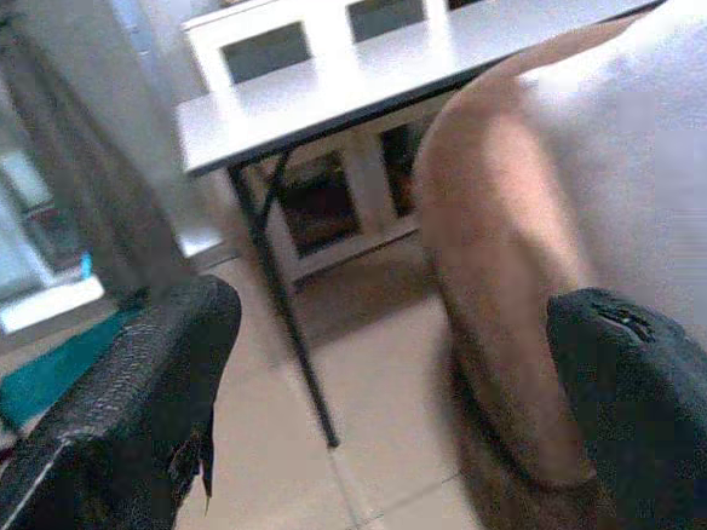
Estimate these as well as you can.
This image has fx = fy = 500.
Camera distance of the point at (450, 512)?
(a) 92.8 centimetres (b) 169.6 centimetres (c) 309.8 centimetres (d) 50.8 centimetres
a
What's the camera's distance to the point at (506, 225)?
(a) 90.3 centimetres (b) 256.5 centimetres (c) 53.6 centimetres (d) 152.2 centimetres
c
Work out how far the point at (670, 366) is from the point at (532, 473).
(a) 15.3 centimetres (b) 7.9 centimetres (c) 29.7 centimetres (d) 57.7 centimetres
d
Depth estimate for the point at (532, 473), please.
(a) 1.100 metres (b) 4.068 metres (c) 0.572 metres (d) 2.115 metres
c
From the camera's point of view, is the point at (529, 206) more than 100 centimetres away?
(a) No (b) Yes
a
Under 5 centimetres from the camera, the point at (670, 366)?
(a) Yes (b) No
b
